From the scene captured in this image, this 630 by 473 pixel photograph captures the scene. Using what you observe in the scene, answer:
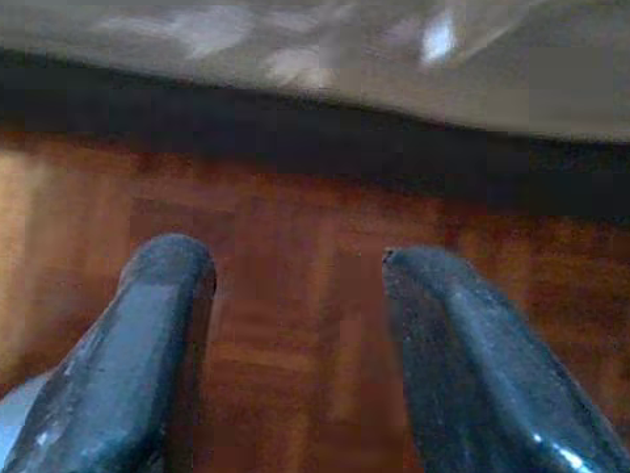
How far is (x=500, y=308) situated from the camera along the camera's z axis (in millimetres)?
74

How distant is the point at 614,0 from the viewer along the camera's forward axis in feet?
1.014

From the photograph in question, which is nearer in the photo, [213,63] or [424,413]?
[424,413]

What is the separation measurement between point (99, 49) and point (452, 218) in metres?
0.465

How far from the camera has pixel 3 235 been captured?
2.048 feet

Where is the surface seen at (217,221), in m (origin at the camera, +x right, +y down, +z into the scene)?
(-0.123, -0.020, 0.654)

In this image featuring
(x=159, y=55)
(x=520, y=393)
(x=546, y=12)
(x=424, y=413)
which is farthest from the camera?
(x=159, y=55)

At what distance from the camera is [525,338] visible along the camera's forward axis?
0.070 metres

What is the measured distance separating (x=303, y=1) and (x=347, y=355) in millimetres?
465

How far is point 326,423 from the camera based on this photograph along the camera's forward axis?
26.97 inches

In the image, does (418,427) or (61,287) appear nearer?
(418,427)

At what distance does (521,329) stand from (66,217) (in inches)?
25.59

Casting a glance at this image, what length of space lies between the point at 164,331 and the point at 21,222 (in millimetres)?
656

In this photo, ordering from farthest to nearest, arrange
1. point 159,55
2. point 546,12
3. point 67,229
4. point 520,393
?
point 67,229
point 159,55
point 546,12
point 520,393

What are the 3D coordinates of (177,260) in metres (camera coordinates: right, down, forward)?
(-0.021, 0.004, 0.081)

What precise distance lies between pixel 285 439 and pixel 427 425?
640 mm

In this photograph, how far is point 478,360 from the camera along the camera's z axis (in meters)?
0.067

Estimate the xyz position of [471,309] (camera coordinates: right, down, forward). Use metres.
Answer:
(0.021, 0.010, 0.073)

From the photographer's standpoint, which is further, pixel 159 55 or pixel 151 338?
pixel 159 55

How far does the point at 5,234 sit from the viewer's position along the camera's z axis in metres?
0.625

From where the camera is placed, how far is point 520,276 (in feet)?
2.351

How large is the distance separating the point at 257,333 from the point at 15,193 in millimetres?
344

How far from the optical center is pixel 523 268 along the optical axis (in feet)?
2.352
